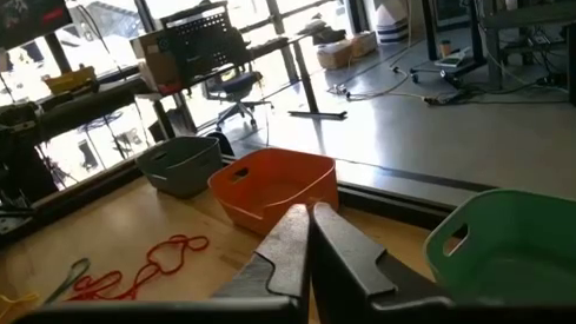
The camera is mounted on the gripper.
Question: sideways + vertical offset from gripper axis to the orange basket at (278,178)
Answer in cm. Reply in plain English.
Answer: To center the orange basket at (278,178) on the tool axis, the gripper moves 1.0 cm left and 15.4 cm down.

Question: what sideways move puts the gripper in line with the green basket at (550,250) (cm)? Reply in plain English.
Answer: The left/right displacement of the green basket at (550,250) relative to the tool tip is 18.6 cm right.

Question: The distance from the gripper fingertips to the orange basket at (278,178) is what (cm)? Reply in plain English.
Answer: The gap from the gripper tips to the orange basket at (278,178) is around 40.6 cm.

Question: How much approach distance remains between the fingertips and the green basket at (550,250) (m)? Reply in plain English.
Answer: Measured along the approach axis, the fingertips are short of the green basket at (550,250) by 0.136 m.

